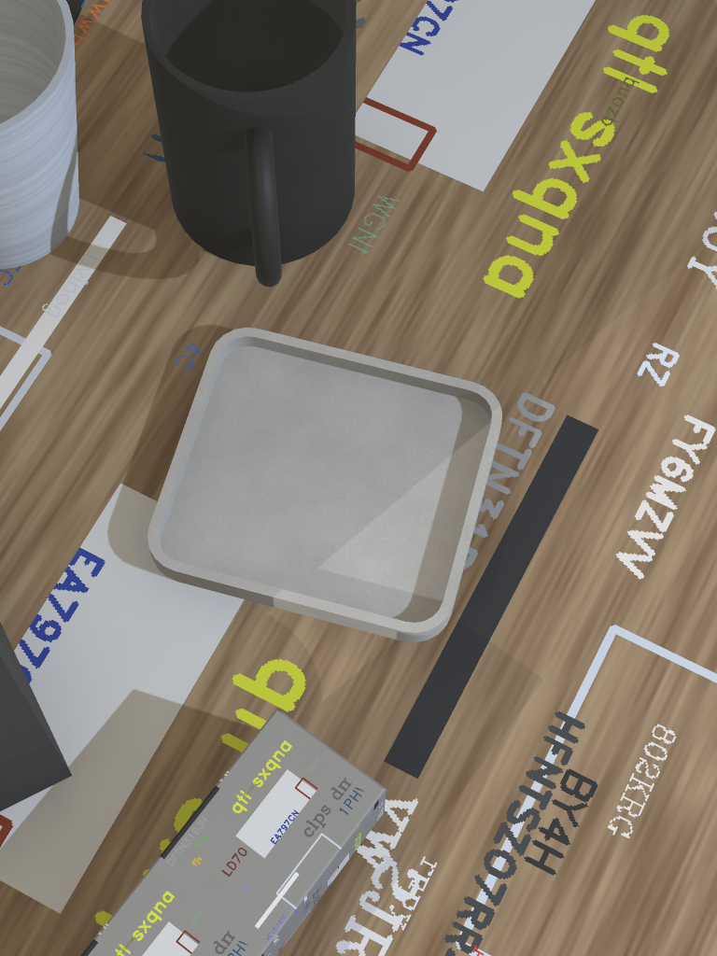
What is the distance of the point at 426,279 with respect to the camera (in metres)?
0.693

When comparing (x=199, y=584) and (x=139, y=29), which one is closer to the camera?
(x=199, y=584)

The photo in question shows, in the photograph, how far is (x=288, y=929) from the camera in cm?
56.7

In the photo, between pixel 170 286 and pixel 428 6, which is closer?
pixel 170 286

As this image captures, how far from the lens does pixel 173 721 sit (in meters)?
0.617

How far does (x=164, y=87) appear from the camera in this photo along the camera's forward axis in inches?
24.02

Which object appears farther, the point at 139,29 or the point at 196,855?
the point at 139,29

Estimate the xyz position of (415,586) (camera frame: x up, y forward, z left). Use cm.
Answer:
(-4.1, 63.6, -2.2)

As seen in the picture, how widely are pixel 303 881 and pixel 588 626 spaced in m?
0.150

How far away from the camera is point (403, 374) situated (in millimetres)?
663

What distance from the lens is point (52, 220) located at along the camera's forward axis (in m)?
0.674

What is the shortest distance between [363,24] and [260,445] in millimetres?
209

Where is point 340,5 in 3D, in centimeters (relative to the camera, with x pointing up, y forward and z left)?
(17.5, 62.6, 0.7)

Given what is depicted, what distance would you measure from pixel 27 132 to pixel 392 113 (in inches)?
7.24

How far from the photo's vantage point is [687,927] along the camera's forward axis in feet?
1.931

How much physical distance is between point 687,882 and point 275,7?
14.27 inches

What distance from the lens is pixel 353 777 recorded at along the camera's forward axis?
1.874ft
